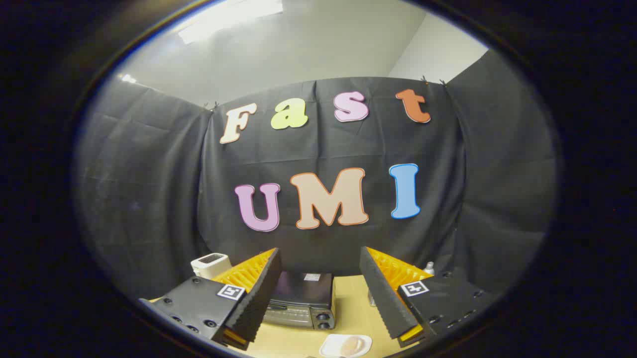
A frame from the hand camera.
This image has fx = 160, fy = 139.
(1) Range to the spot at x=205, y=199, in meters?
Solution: 0.86 m.
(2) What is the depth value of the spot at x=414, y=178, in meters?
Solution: 0.71 m.
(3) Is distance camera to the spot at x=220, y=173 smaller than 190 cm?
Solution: Yes.
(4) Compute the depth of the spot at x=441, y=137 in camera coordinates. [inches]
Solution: 27 in.
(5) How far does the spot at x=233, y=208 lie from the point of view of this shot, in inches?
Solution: 33 in.
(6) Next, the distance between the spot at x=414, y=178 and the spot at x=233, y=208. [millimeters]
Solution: 999 mm.
